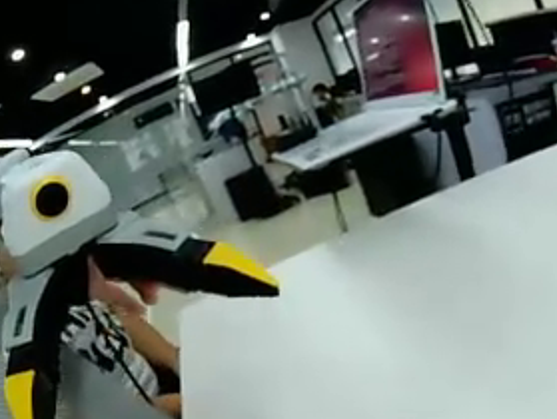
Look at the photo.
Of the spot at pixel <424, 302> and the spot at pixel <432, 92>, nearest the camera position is the spot at pixel <424, 302>.
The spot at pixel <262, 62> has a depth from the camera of 486.2 cm.
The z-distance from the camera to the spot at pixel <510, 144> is 164.4 cm.
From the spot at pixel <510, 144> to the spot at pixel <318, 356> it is 169.9 cm.
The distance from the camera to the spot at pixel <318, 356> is 31.6 cm.
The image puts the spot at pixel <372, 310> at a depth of 35.0 cm.
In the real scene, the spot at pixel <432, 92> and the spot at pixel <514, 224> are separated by 27.1 cm, point to point.
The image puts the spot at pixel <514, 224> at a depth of 39.3 cm.
